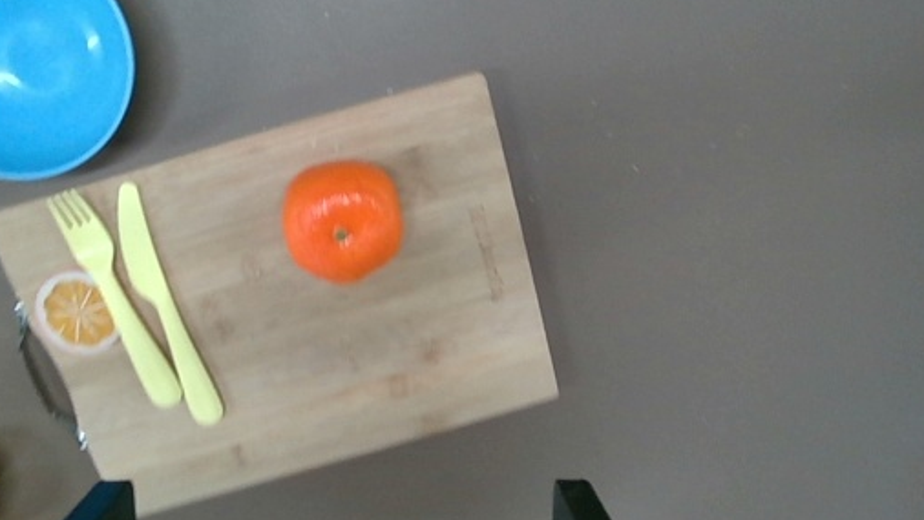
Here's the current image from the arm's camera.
How wide is the orange at (x=342, y=207), so I know how far to open the claw? Answer in a sentence.
Answer: The orange at (x=342, y=207) measures 2.7 in across.
